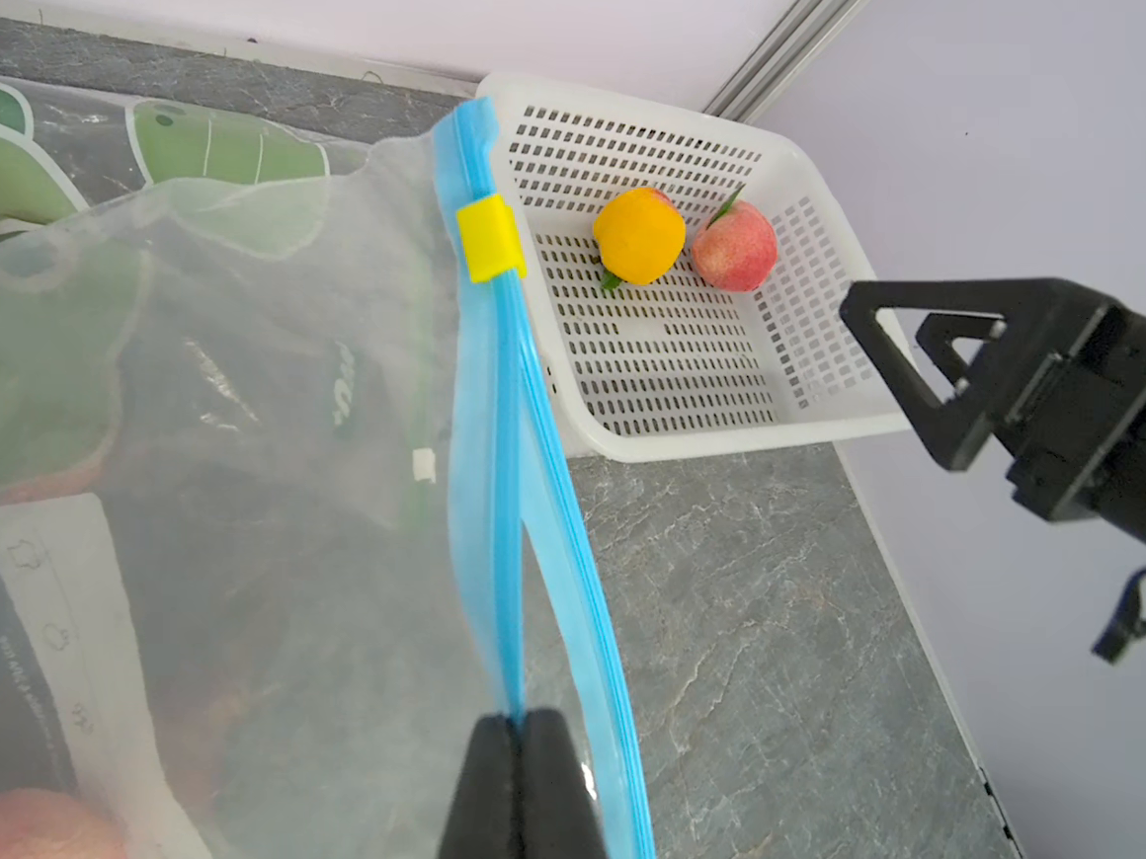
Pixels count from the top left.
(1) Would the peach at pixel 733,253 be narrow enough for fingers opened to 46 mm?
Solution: no
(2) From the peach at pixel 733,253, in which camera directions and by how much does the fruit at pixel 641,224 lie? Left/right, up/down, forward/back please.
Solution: left 88 mm, up 12 mm, back 49 mm
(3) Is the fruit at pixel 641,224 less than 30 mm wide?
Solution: no
